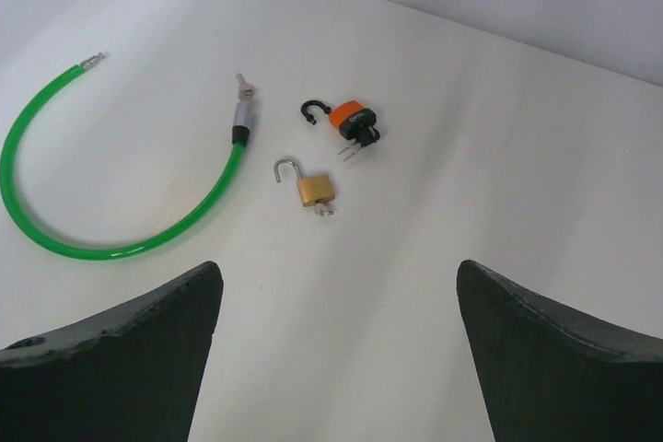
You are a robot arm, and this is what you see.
Along the tool's pointing axis, how far past the tip is the brass padlock?
=> about 22.9 centimeters
Relative to my fingertips, how far to the side is the brass padlock?
=> 2.6 centimeters to the left
